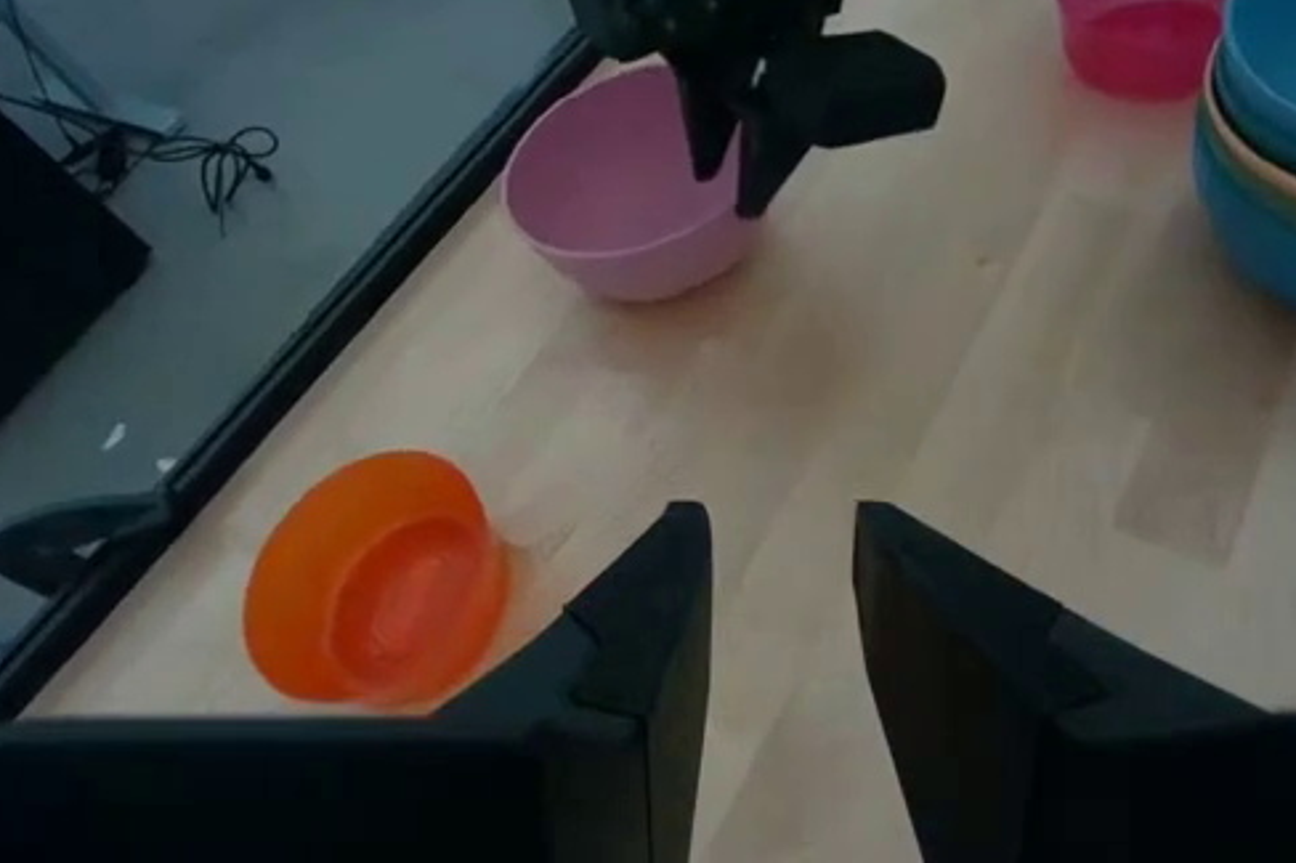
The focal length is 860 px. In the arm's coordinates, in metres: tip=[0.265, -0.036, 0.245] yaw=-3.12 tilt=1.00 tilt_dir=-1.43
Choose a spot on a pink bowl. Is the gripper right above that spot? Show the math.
Pink bowl: pixel (628, 187)
Going straight down, the gripper lands at: (869, 862)
Offset right in the image: about -0.100 m
Offset up in the image: about 0.349 m
Image right, in the arm's axes = (cos(yaw), sin(yaw)) = (cos(-3.12), sin(-3.12)) = (-1.000, -0.022)
Image up, in the arm's axes = (-sin(yaw), cos(yaw)) = (0.022, -1.000)
Move = offset right * image right + offset up * image up = -0.100 * (-1.000, -0.022) + 0.349 * (0.022, -1.000) = (0.108, -0.347) m
Target = tip + move = (0.265, -0.036) + (0.108, -0.347) = (0.373, -0.383) m
Distance to move = sqrt(0.108^2 + (-0.347)^2) = 0.363 m
Lined up (within 0.02 m)? 0.363 >= 0.02, so no
